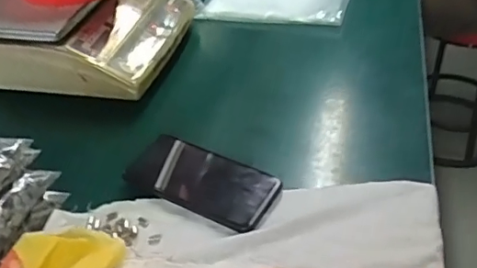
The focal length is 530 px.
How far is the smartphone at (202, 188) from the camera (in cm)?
56.6
